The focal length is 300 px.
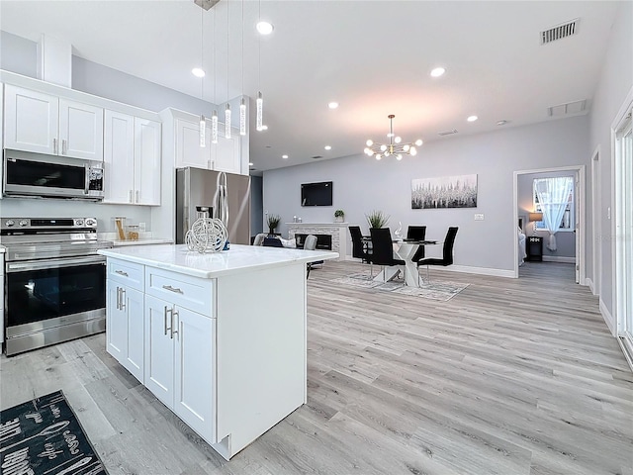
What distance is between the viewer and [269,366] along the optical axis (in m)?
1.59

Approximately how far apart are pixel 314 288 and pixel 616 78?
169 inches

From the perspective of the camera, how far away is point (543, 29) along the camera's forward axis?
293 centimetres

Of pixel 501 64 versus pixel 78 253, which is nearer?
pixel 78 253

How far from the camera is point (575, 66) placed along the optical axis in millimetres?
3611

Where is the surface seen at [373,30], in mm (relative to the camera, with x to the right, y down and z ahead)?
(554, -2019, 2918)

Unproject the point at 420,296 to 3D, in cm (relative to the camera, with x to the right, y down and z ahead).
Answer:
(156, 88, 448)

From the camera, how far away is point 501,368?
7.41 ft

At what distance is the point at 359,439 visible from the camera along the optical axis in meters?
1.51

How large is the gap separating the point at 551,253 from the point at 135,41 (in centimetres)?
1039

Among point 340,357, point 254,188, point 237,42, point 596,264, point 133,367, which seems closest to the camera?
point 133,367

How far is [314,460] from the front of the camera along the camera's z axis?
1.37 m

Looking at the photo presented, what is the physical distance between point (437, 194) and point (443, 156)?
859 millimetres

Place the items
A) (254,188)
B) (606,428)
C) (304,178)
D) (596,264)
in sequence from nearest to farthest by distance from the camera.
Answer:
(606,428) < (596,264) < (304,178) < (254,188)

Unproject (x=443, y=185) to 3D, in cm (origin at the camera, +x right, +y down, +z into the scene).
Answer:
(290, -118, 683)

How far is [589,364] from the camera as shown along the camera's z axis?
2.31 meters

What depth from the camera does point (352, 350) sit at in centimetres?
257

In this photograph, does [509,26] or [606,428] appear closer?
[606,428]

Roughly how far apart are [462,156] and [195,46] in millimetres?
5657

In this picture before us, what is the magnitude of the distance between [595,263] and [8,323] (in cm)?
701

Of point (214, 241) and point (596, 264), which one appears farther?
point (596, 264)

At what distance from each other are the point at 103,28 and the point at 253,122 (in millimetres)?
2672

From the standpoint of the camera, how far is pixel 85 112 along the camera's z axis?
10.5 ft
